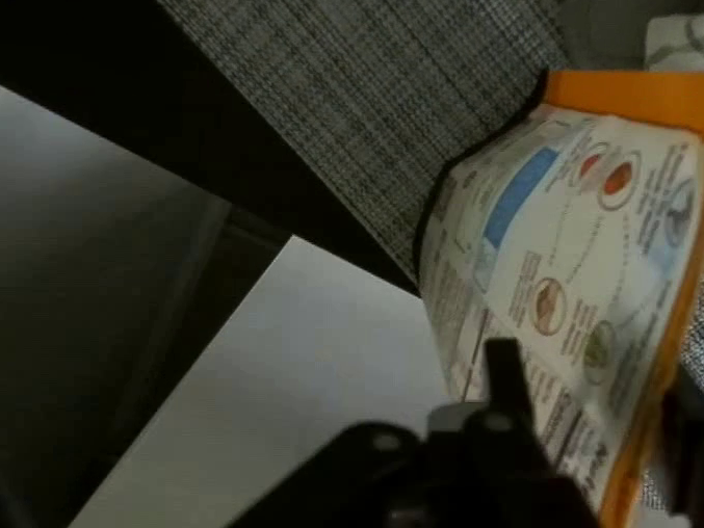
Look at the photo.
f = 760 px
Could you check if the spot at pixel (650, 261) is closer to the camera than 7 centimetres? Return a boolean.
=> false
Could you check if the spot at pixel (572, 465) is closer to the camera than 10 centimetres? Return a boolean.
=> false
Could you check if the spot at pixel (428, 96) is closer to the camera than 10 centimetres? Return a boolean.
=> false
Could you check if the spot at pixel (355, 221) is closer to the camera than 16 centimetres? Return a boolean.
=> false
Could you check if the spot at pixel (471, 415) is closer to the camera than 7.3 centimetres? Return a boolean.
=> false
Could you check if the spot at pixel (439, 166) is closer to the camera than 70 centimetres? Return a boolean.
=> true
